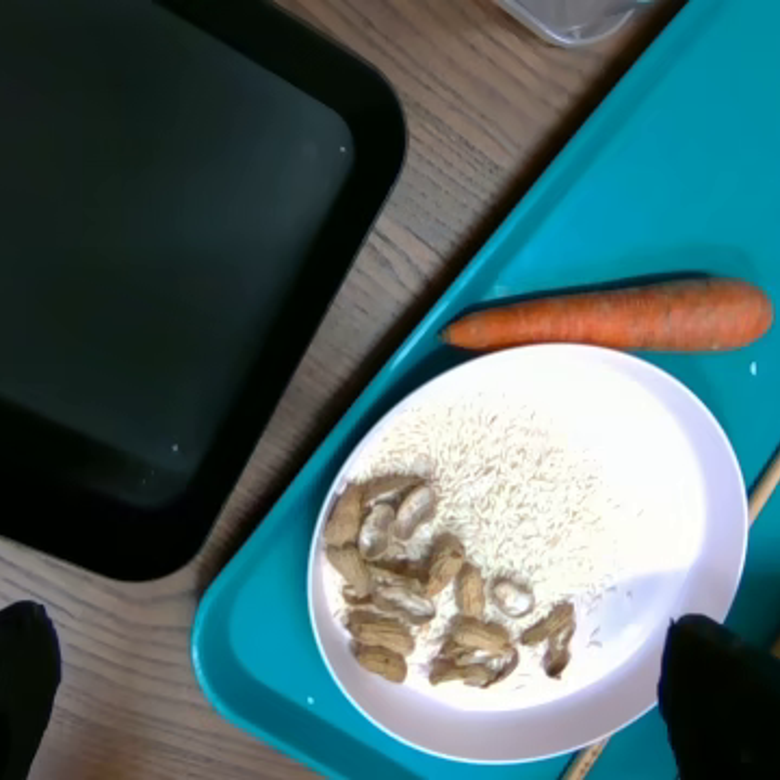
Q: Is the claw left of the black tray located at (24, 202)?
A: no
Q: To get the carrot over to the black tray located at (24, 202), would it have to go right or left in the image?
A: left
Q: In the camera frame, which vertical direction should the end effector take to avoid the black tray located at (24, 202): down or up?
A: down
